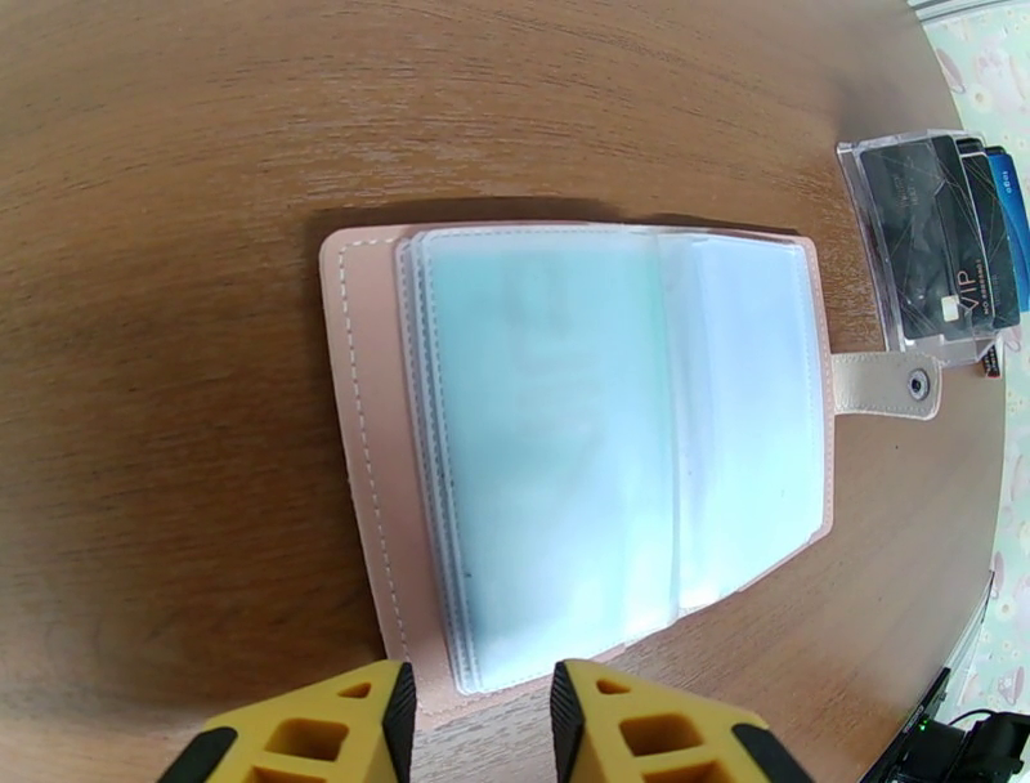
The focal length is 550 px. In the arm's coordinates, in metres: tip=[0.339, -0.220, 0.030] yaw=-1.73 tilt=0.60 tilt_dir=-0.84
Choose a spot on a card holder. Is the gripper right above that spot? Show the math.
Card holder: at (580, 437)
Going straight down, the gripper lands at: (475, 641)
Offset right in the image ~ 0.022 m
Offset up in the image ~ 0.042 m
Image right, in the arm's axes = (cos(yaw), sin(yaw)) = (cos(-1.73), sin(-1.73)) = (-0.159, -0.987)
Image up, in the arm's axes = (-sin(yaw), cos(yaw)) = (0.987, -0.159)
Move = offset right * image right + offset up * image up = 0.022 * (-0.159, -0.987) + 0.042 * (0.987, -0.159) = (0.038, -0.028) m
New position = tip + move = (0.339, -0.220) + (0.038, -0.028) = (0.377, -0.248) m
Distance to move = sqrt(0.038**2 + (-0.028)**2) = 0.047 m
Lined up (within 0.02 m)? 0.047 >= 0.02, so no
